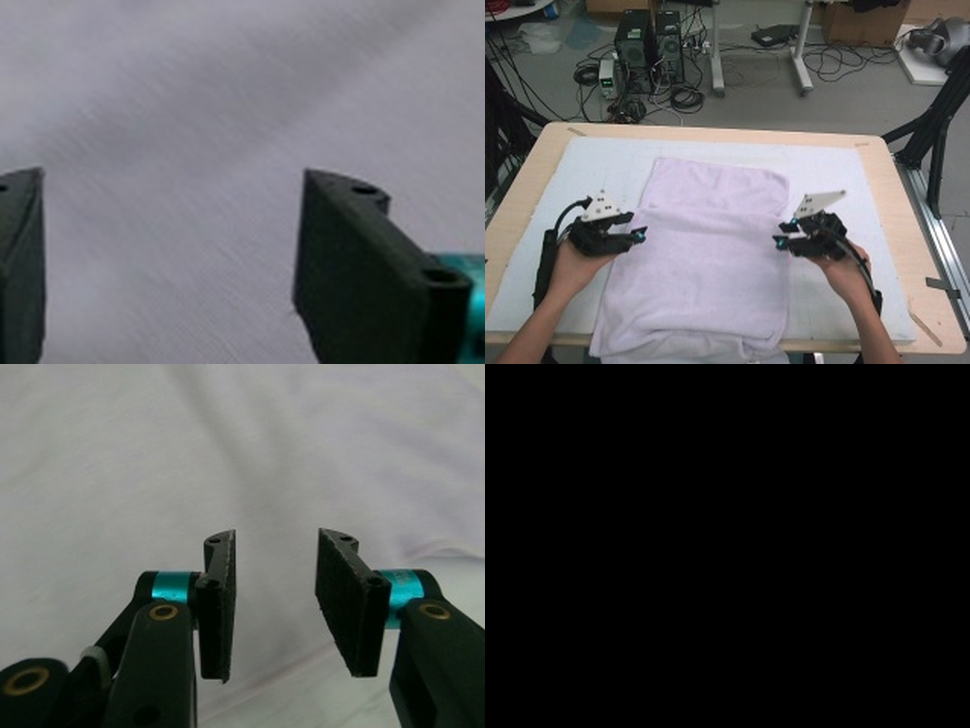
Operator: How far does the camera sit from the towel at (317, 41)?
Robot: 23.3 centimetres.
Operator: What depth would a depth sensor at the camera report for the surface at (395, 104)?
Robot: 22.0 centimetres.
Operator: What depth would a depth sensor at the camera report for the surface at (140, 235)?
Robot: 18.4 centimetres.
